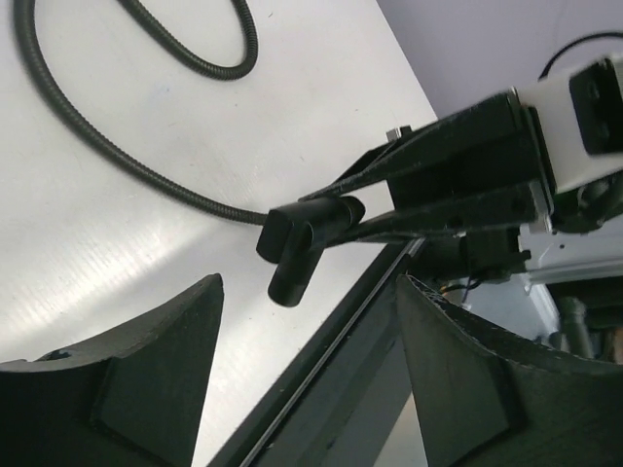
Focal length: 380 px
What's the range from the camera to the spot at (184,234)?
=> 35.5 cm.
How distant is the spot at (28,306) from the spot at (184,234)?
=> 13.0 cm.
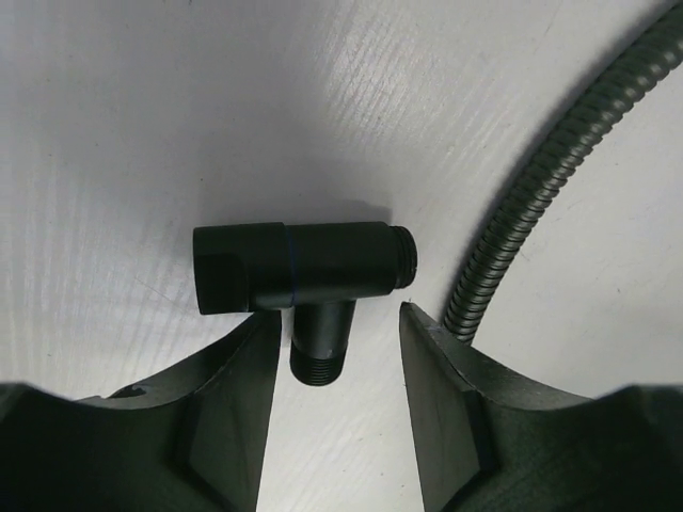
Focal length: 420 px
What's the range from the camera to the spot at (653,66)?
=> 12.2 cm.
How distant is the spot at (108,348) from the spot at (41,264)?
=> 3.8 cm.
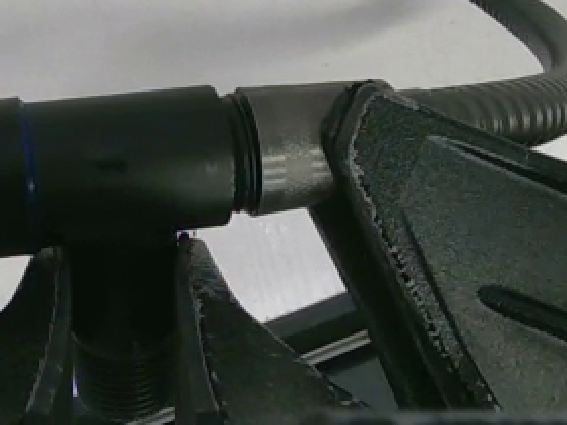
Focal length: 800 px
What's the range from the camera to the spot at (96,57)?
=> 29.8 cm.
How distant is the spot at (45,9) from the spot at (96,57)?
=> 2.7 cm.
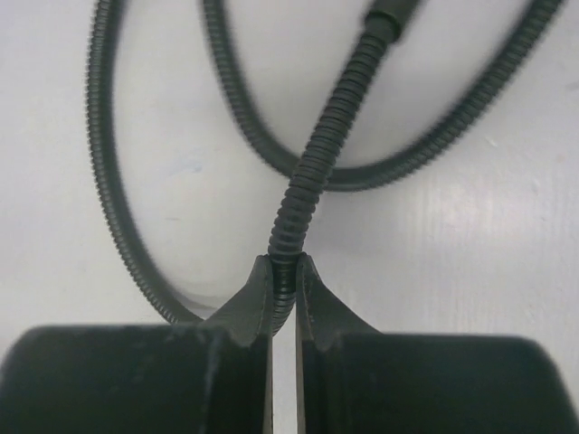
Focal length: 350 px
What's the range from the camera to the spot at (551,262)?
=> 18.1 cm.
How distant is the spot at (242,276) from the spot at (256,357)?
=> 17.4 cm.
